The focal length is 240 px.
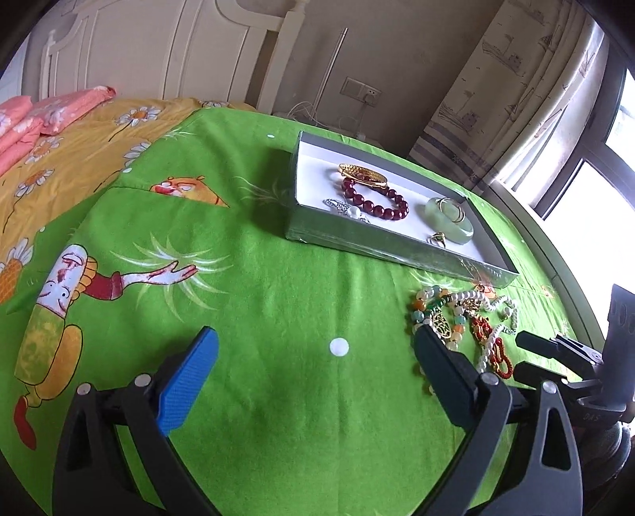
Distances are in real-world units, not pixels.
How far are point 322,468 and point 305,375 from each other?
53 millimetres

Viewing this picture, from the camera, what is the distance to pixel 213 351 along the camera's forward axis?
106 mm

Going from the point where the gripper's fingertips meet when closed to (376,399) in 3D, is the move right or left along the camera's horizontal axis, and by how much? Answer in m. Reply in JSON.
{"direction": "right", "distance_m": 0.035}

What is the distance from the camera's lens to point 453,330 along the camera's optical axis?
6.91 inches

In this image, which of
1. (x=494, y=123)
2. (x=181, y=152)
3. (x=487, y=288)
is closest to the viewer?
(x=181, y=152)

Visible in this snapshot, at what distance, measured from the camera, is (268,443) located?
0.090 metres

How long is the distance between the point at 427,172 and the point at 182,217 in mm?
461

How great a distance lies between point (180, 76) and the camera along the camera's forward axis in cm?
69.6

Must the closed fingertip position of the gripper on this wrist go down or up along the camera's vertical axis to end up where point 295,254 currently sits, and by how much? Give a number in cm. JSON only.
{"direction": "up", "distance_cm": 4.0}

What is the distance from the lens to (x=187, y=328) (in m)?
0.115

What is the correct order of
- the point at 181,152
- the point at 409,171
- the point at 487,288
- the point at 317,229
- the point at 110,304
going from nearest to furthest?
1. the point at 110,304
2. the point at 317,229
3. the point at 181,152
4. the point at 487,288
5. the point at 409,171

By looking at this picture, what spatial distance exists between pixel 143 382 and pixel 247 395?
0.054 metres

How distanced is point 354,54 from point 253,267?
1.065 m

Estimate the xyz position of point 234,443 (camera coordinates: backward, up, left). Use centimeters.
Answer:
(-8.5, -8.4, 3.8)

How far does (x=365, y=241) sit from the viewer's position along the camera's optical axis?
7.29 inches

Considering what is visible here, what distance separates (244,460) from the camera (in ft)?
0.266

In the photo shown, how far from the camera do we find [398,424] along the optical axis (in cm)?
11.4

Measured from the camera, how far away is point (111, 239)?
12.7 centimetres

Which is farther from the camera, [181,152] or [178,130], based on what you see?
[178,130]

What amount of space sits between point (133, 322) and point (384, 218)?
23.4 cm

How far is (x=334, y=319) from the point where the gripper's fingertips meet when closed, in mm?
23

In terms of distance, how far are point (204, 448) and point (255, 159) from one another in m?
0.263

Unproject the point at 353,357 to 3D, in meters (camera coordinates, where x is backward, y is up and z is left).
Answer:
(-0.136, -0.057, -0.022)

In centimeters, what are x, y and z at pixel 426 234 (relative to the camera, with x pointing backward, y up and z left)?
(-25.9, 3.1, -12.6)

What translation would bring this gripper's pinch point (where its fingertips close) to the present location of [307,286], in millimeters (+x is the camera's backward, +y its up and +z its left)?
(-30, 18, 6)

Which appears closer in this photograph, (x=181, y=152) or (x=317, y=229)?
(x=317, y=229)

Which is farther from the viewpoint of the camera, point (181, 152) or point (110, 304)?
point (181, 152)
